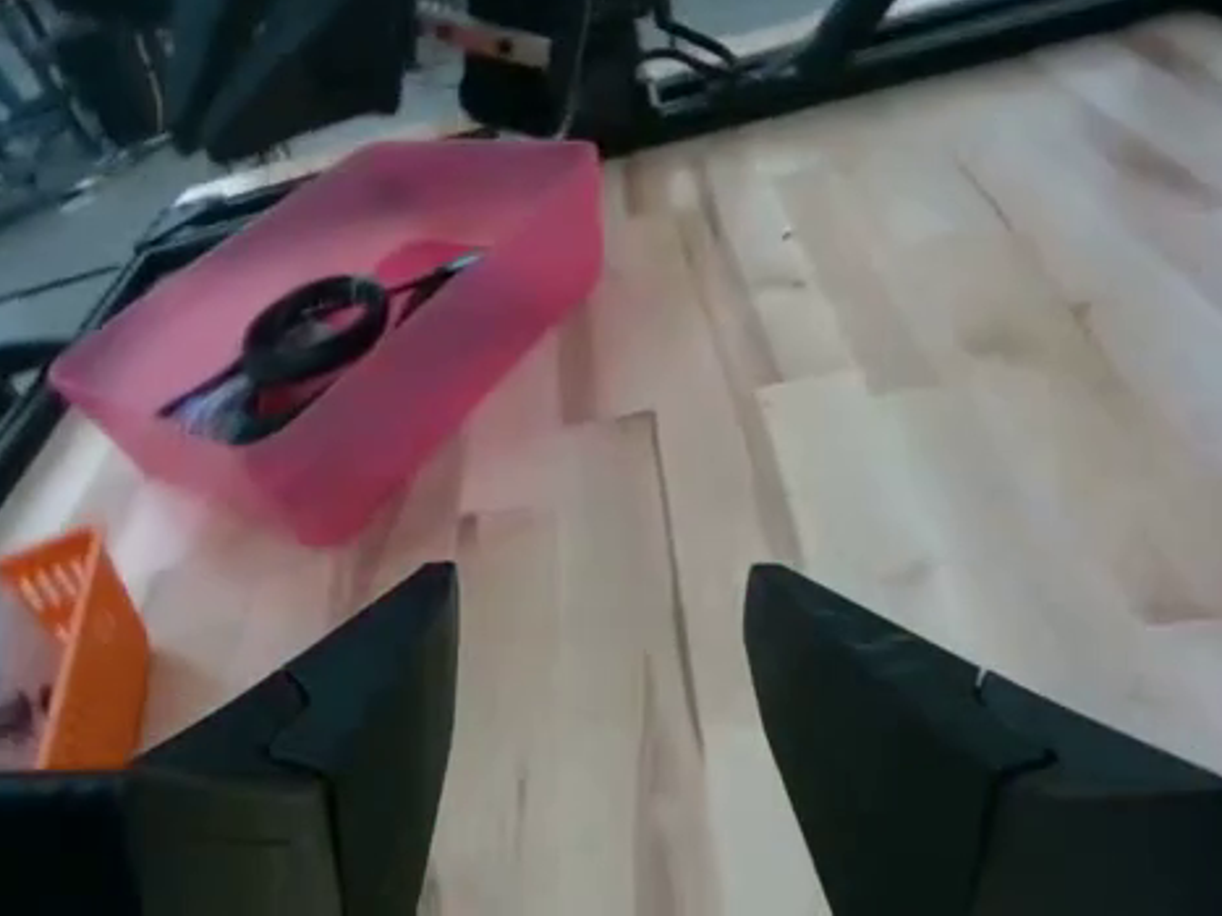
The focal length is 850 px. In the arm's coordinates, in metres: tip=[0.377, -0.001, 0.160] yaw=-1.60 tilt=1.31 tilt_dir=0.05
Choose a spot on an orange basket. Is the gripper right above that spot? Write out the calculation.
Orange basket: at (58, 577)
Spot straight below the gripper: below the picture
Offset right in the picture ≈ -0.237 m
Offset up in the picture ≈ 0.169 m
Picture right, in the arm's axes = (cos(yaw), sin(yaw)) = (cos(-1.60), sin(-1.60)) = (-0.029, -1.000)
Picture up, in the arm's axes = (-sin(yaw), cos(yaw)) = (1.000, -0.029)
Move = offset right × picture right + offset up × picture up = -0.237 × (-0.029, -1.000) + 0.169 × (1.000, -0.029) = (0.176, 0.232) m
New position = tip + move = (0.377, -0.001) + (0.176, 0.232) = (0.553, 0.231) m
Length of the move = √(0.176² + 0.232²) = 0.291 m
Lined up (within 0.02 m)? 0.291 ≥ 0.02, so no
